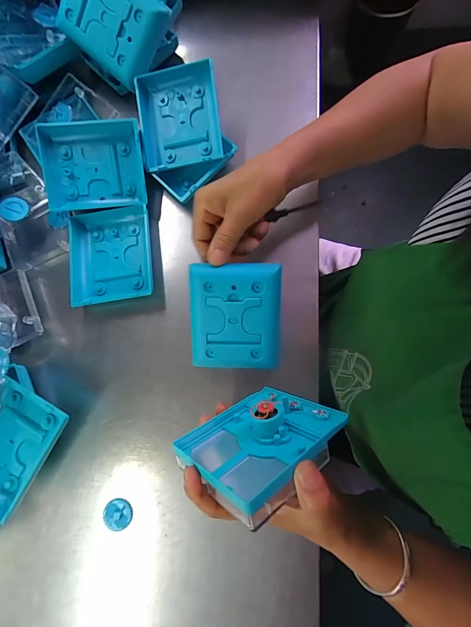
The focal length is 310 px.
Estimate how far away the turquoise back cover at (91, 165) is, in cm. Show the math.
Edge pixels: (41, 164), (143, 164)
Real size ≈ 12.1 cm
Size in the image = 143 - 41 = 102 px
Distance from the camera = focal length * real size / size in the image = 310 * 12.1 / 102 = 36.8 cm
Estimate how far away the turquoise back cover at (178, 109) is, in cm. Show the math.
Edge pixels: (172, 66), (186, 166)
Real size ≈ 12.1 cm
Size in the image = sqrt((186 - 172)^2 + (166 - 66)^2) = 101 px
Distance from the camera = focal length * real size / size in the image = 310 * 12.1 / 101 = 37.1 cm
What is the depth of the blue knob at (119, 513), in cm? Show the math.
Edge pixels: (117, 497), (117, 531)
Real size ≈ 3.5 cm
Size in the image = 531 - 497 = 34 px
Distance from the camera = focal length * real size / size in the image = 310 * 3.5 / 34 = 31.9 cm
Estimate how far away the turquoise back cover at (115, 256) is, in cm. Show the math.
Edge pixels: (110, 209), (110, 302)
Real size ≈ 11.0 cm
Size in the image = 302 - 209 = 93 px
Distance from the camera = focal length * real size / size in the image = 310 * 11.0 / 93 = 36.7 cm
